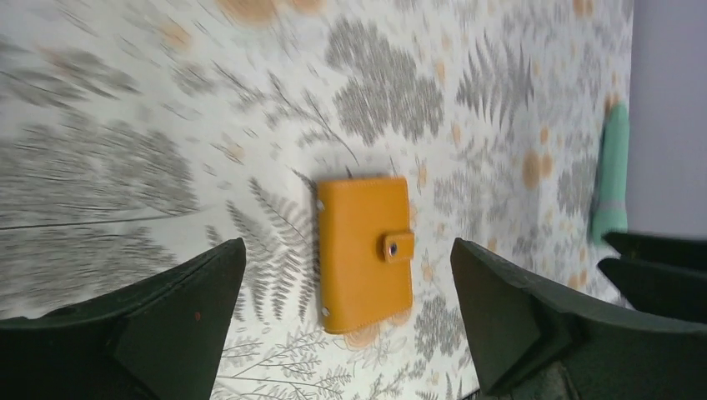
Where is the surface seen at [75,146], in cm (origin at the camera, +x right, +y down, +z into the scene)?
(-12.9, -2.7, 16.4)

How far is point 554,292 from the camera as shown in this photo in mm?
90

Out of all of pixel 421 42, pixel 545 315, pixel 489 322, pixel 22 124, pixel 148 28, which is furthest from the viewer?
pixel 421 42

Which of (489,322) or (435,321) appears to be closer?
(489,322)

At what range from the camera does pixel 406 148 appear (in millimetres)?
297

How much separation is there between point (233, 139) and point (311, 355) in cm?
15.4

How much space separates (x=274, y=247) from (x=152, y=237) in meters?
0.07

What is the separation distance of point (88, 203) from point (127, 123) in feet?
0.14

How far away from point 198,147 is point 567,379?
192mm

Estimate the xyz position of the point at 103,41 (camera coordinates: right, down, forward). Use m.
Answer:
(-0.120, -0.077, 0.168)

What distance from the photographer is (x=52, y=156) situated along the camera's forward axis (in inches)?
6.27

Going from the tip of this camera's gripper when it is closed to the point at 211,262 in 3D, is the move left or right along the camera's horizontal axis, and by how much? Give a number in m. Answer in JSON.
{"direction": "left", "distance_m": 0.043}

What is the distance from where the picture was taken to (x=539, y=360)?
0.264 ft

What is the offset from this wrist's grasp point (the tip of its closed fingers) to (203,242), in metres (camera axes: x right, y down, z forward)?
(-0.083, 0.003, 0.052)

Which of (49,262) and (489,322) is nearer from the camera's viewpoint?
(489,322)

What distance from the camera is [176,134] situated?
7.47 inches

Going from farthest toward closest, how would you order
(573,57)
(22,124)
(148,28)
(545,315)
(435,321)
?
(573,57) → (435,321) → (148,28) → (22,124) → (545,315)

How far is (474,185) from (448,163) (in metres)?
0.05

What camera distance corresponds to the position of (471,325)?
126 mm

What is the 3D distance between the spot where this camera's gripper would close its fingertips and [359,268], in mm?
103

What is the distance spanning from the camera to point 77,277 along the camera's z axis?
0.546ft

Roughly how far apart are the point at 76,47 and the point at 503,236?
0.39 meters

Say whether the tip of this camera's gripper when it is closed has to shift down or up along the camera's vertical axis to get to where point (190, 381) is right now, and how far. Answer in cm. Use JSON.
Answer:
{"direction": "down", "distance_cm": 3.1}

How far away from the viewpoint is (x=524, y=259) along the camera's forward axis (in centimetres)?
43.3

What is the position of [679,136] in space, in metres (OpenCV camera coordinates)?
(0.562, -0.117, 0.614)

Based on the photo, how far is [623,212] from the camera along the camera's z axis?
53.9 cm
